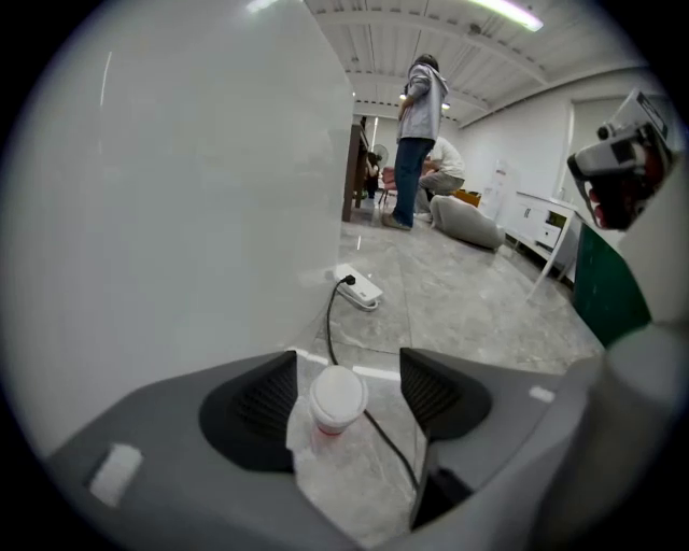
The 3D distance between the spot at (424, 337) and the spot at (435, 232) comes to 1.307 m.
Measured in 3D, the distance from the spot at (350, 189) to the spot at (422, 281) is 0.894 m.
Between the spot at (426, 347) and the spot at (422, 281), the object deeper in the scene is the spot at (422, 281).
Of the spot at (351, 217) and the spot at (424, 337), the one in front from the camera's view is the spot at (424, 337).
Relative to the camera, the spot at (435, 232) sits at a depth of 1.430 m.
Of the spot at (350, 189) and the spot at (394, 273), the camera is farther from the spot at (350, 189).
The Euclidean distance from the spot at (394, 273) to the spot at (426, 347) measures 0.371 m.
